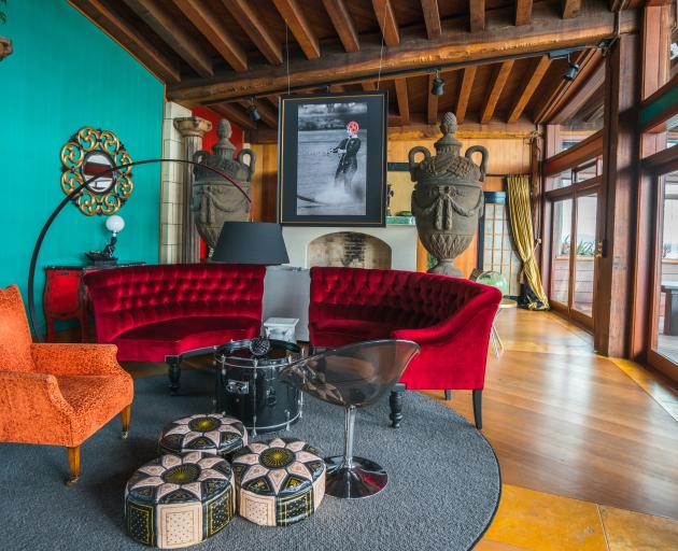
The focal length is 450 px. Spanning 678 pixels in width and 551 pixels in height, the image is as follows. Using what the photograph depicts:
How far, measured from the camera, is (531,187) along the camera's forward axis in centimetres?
777

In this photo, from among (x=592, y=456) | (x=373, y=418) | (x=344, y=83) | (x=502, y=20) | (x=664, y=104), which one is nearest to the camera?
(x=592, y=456)

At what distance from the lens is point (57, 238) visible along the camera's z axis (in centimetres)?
446

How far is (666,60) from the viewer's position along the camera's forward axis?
3998 millimetres

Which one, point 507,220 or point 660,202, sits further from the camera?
point 507,220

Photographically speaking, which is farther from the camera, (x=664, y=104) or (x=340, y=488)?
(x=664, y=104)

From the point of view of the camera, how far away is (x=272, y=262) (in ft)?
7.74

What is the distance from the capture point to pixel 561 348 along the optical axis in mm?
4746

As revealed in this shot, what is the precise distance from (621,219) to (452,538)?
147 inches

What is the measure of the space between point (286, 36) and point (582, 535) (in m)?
5.11

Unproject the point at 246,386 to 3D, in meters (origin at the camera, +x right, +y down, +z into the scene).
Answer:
(-0.49, 0.59, 2.41)

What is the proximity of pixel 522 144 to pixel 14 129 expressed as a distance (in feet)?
23.9

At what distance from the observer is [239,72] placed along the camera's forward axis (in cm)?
570

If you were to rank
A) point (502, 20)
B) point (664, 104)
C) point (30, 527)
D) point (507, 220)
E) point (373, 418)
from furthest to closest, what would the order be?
1. point (507, 220)
2. point (502, 20)
3. point (664, 104)
4. point (373, 418)
5. point (30, 527)

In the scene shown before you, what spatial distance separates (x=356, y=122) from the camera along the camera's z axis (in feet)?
15.3

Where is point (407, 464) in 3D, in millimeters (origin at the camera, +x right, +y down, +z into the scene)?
(334, 924, 2215)

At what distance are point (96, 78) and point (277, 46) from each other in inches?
78.7

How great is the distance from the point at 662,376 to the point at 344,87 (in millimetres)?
5234

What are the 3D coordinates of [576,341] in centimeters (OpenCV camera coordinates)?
(266, 74, 508)

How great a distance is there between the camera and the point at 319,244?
659cm

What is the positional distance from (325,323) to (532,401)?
64.0 inches

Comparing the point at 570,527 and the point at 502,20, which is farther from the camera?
the point at 502,20

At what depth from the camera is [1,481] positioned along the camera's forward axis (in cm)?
198
